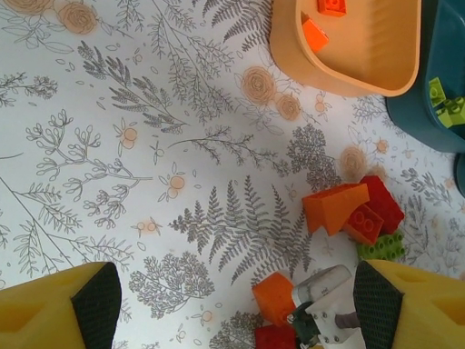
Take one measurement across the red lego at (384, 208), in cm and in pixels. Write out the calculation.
True span ≈ 7.0 cm
Endpoints: (366, 177), (396, 229)
Apparent span = sqrt((396 - 366)^2 + (229 - 177)^2) = 60 px
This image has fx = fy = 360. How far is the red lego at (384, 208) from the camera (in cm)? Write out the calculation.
Depth = focal length * true span / apparent span = 360 * 7.0 / 60 = 42.0 cm
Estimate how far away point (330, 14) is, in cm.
39.7
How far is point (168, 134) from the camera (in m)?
0.313
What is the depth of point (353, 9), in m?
0.428
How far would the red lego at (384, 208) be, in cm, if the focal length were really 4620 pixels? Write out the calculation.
Depth = focal length * true span / apparent span = 4620 * 7.0 / 60 = 539.0 cm
